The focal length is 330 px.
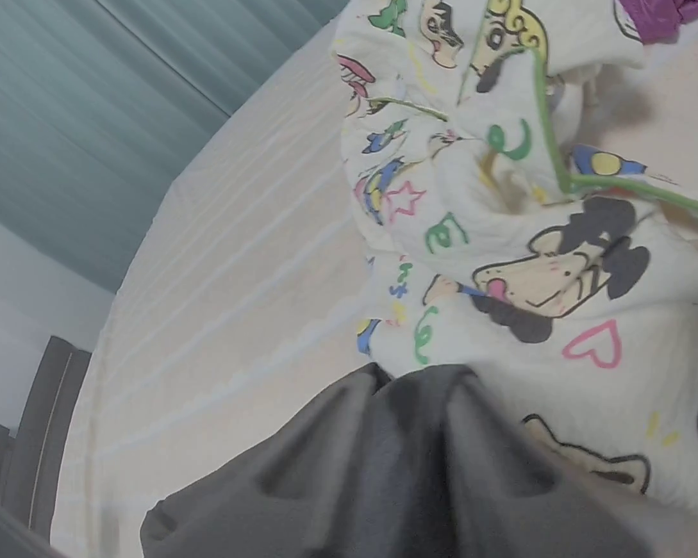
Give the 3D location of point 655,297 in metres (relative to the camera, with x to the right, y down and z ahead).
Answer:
(0.082, 0.010, 0.069)

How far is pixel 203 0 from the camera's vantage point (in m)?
1.003

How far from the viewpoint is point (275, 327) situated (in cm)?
25.2

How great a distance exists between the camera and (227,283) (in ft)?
1.153

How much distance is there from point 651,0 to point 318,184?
0.298 m

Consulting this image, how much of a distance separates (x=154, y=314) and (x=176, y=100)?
1277 mm

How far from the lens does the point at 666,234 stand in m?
0.069

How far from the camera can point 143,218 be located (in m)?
1.794

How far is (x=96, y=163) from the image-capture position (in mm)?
1490

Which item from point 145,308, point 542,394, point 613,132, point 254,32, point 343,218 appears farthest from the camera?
point 254,32

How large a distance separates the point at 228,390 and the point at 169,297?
0.292 m

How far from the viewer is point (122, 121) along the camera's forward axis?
4.441 feet

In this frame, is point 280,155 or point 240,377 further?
point 280,155

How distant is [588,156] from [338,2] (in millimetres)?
1465

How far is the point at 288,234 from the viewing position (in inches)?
12.00

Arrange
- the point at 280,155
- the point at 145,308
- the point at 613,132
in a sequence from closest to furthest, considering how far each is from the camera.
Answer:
the point at 613,132, the point at 280,155, the point at 145,308

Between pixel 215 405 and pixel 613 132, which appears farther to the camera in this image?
pixel 215 405

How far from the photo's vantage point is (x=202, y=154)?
110.2 cm

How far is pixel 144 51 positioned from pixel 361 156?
1.559m

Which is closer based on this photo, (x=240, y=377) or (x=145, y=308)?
(x=240, y=377)

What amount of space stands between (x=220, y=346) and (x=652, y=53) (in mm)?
390

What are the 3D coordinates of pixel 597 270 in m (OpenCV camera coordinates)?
(0.074, 0.000, 0.084)

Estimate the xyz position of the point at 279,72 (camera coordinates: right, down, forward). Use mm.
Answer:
(-246, -652, 936)
